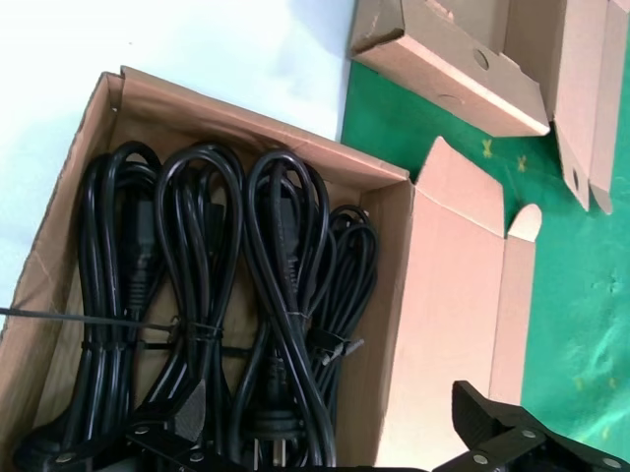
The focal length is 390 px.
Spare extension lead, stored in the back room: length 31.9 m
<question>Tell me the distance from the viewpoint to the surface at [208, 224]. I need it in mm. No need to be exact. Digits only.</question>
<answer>202</answer>
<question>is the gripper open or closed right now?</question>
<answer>It's open, with the two fingers well apart.</answer>
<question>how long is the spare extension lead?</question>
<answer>The spare extension lead is 31.9 m long.</answer>
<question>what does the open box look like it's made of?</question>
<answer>It looks like brown cardboard.</answer>
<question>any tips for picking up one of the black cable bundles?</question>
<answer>Grip it around the tied middle and lift slowly so its loops don't snag on the neighbouring bundles.</answer>
